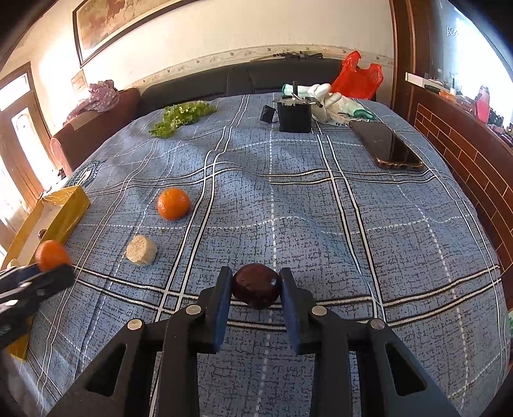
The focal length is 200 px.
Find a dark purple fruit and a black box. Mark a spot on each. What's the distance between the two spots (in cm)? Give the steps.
Dark purple fruit: pixel (256, 285), depth ≈ 10.9 cm
Black box: pixel (294, 116), depth ≈ 27.6 cm
Gap across the image ≈ 21.2 cm
Depth gap = 27.6 − 10.9 = 16.7 cm
Distance = √(gap across the image² + depth gap²) = √(21.2² + 16.7²) = 27.0 cm
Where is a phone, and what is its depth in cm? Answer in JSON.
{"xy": [390, 146], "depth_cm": 21.9}
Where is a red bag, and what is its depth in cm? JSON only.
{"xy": [357, 79], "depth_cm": 69.0}
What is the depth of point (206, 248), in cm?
16.7
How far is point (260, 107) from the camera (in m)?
0.42
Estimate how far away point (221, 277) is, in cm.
10.5
